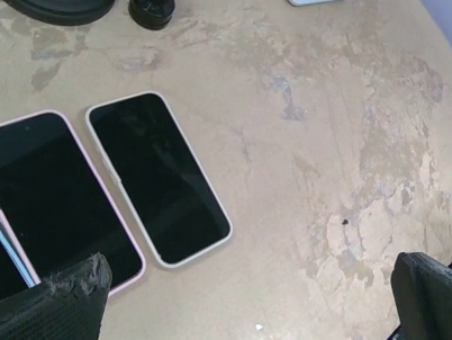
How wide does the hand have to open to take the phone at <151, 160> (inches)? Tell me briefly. The width across the phone at <151, 160> works out to 2.8 in.
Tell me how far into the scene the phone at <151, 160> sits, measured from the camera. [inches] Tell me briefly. From the lens, the phone at <151, 160> is about 16.0 in away.
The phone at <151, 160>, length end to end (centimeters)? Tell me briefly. The object referred to as the phone at <151, 160> is roughly 14.8 cm long.
